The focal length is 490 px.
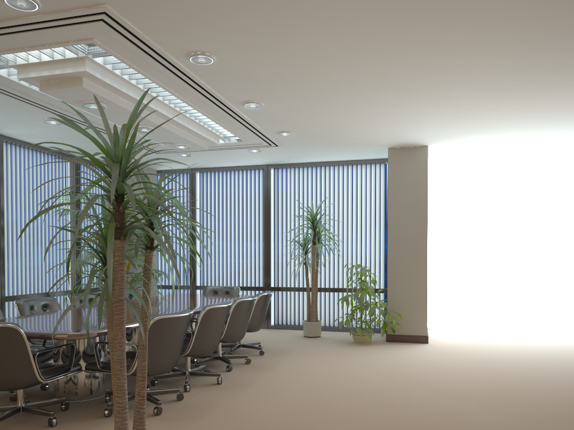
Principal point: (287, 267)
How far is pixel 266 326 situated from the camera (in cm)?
918

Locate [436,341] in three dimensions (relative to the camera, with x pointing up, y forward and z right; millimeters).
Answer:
(-1170, 7777, 2359)

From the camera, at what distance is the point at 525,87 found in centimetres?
497

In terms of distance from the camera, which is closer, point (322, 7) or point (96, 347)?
point (322, 7)

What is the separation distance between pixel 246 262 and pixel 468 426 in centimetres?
610

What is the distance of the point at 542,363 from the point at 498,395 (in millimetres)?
1814

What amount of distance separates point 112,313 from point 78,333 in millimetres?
1838

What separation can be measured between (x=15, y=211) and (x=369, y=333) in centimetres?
556

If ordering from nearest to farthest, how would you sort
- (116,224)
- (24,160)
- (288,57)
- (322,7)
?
1. (116,224)
2. (322,7)
3. (288,57)
4. (24,160)

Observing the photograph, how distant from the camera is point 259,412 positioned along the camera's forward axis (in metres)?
4.24

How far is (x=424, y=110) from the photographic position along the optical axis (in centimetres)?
572

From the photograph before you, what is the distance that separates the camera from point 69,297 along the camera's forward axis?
6281mm

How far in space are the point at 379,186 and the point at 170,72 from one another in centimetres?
503

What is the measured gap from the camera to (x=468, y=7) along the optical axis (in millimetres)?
3372

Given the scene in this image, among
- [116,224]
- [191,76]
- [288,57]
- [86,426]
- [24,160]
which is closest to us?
[116,224]

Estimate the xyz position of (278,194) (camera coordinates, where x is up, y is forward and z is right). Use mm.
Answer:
(1375, 9233, -162)

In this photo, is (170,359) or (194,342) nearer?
(170,359)

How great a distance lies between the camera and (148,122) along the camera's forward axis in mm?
5589

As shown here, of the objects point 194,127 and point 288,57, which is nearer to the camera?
point 288,57

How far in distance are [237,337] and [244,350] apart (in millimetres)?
1267

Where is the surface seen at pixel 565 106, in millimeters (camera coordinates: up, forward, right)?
(1824, 5600, 3153)

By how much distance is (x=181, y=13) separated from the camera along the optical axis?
11.3ft

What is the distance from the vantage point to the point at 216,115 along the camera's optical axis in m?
5.92
